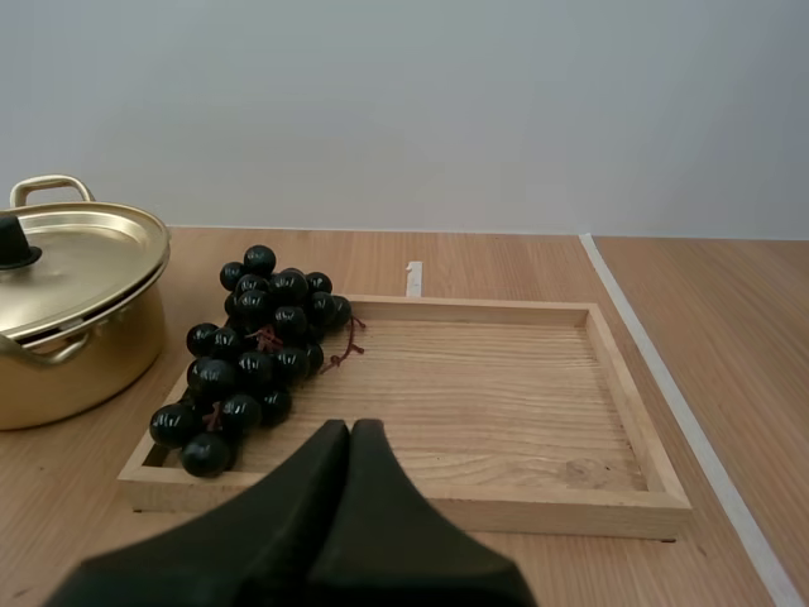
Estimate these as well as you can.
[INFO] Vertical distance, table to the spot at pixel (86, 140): 8.6 centimeters.
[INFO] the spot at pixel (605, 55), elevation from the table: 15.8 centimeters.
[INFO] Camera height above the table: 22.0 centimeters.
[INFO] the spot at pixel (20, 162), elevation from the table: 6.4 centimeters.
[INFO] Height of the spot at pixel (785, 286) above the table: 0.0 centimeters.
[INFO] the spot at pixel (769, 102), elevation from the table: 12.4 centimeters.
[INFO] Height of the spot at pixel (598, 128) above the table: 10.2 centimeters.
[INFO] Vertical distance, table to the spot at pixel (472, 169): 6.4 centimeters.
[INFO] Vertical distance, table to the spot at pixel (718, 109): 11.9 centimeters.
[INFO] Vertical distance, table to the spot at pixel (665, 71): 14.8 centimeters.
